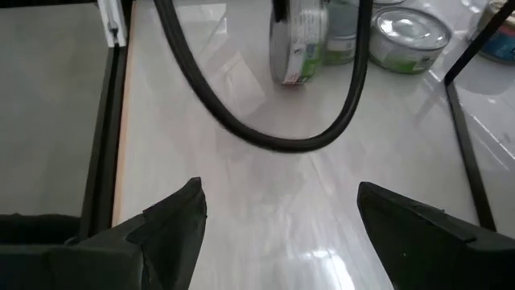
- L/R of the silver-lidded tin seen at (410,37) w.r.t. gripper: right
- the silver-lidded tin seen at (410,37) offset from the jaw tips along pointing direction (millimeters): 210
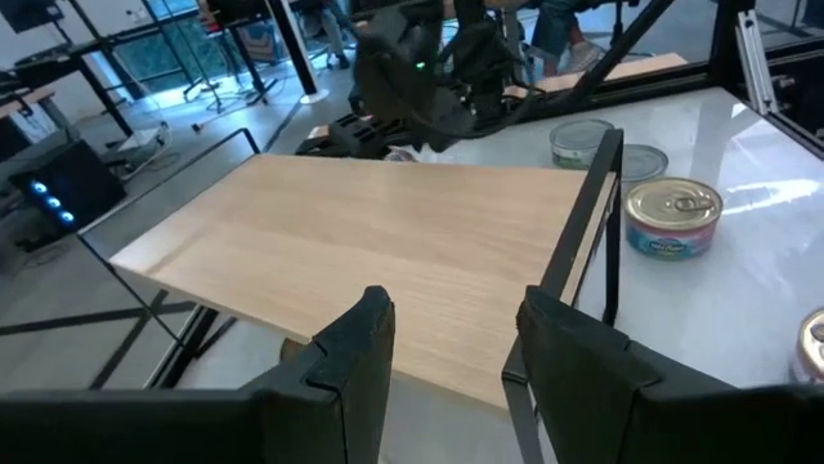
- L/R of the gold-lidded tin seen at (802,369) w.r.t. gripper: right
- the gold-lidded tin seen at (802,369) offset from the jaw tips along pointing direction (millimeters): 142
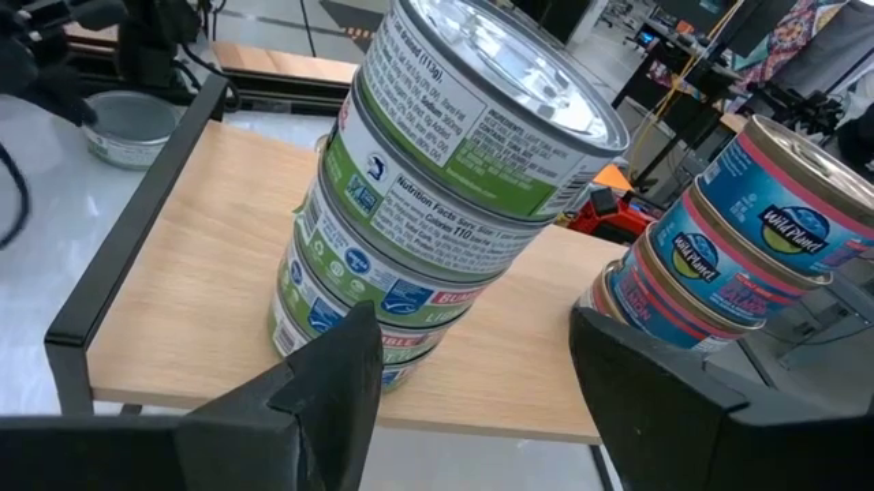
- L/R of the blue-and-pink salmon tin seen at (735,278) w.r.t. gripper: right
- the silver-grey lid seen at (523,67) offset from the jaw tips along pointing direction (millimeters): 44
